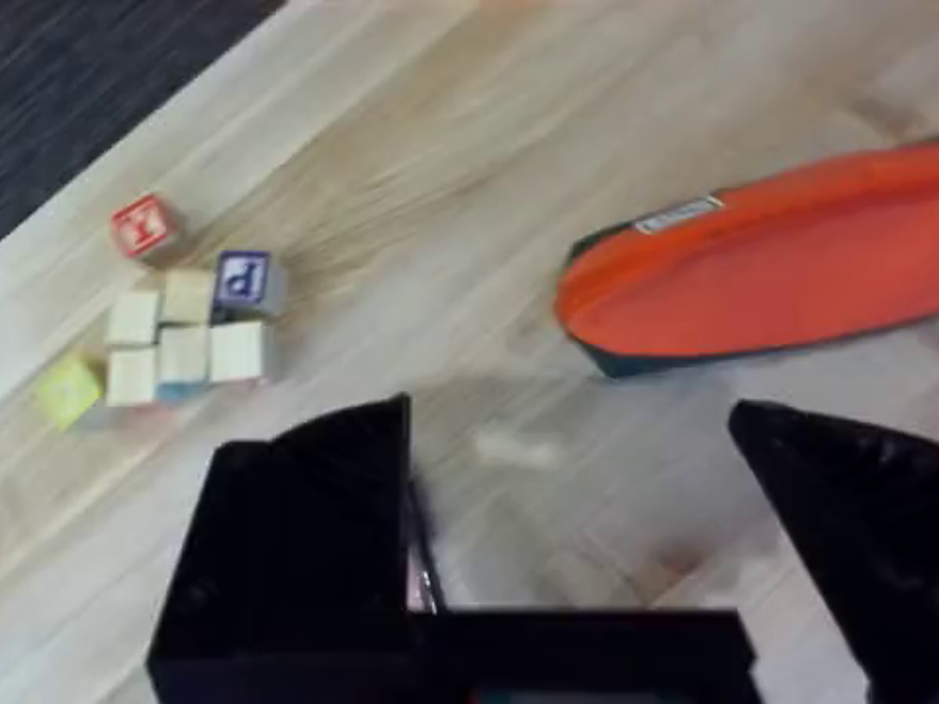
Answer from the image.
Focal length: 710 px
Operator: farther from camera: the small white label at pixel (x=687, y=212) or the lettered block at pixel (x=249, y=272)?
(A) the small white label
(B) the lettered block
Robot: B
